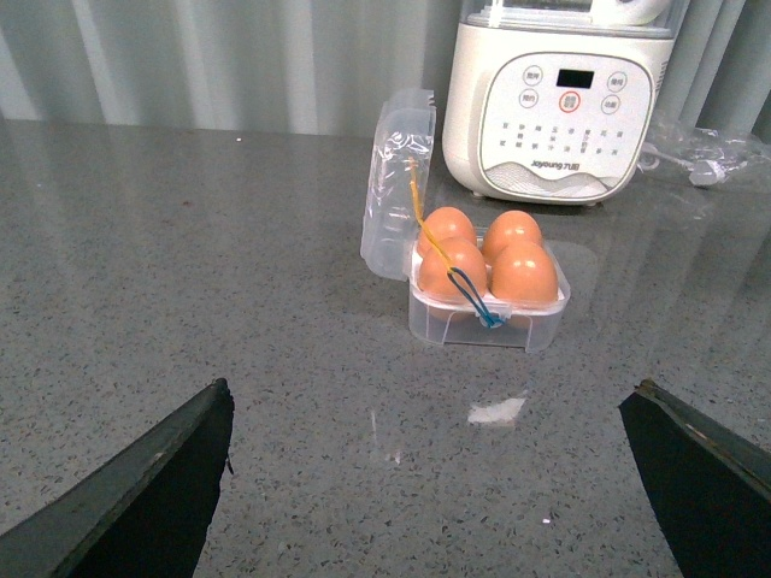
Prompt: So is the clasp at 464,283 left of the fingers, or right of them?
(a) left (b) right
Response: (b) right

Prompt: What's the distance to the clasp at 464,283 from the camera position?
(a) 53 centimetres (b) 28 centimetres (c) 99 centimetres
Response: (b) 28 centimetres

